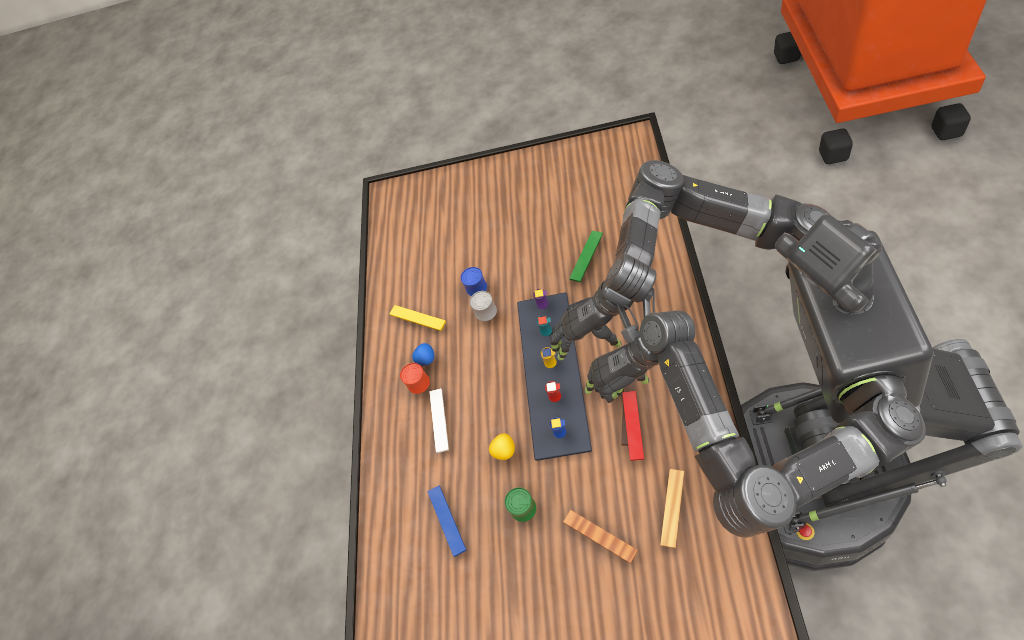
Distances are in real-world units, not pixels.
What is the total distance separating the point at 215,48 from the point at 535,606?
4115mm

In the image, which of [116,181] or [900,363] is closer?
[900,363]

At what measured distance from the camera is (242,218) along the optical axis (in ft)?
11.299

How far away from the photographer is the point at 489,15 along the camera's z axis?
3.875 metres

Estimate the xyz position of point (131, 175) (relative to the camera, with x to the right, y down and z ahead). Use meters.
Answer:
(-2.077, -0.789, 3.817)

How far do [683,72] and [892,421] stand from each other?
252.8cm

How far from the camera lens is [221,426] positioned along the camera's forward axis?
282.4 centimetres

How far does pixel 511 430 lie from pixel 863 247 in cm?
84.9

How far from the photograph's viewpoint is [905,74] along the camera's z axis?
101.29 inches

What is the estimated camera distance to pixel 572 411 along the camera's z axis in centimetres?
159.7

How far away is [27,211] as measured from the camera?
3850 millimetres

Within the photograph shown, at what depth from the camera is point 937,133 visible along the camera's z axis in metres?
2.784

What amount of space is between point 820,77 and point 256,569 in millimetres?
2804

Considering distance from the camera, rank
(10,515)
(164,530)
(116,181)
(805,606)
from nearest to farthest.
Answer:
(805,606) < (164,530) < (10,515) < (116,181)

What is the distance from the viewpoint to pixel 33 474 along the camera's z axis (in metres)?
2.902

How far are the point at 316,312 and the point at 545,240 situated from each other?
1488mm

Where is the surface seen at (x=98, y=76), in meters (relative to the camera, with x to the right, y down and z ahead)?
(-2.617, -1.541, 4.425)

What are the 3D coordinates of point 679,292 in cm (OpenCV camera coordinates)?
(41.0, -6.7, 171.3)

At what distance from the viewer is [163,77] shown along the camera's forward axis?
167.63 inches

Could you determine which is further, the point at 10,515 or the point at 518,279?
the point at 10,515

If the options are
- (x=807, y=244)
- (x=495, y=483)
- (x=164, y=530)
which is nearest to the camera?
(x=807, y=244)

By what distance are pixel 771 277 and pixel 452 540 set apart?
1.713 meters

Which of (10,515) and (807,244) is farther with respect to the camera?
(10,515)
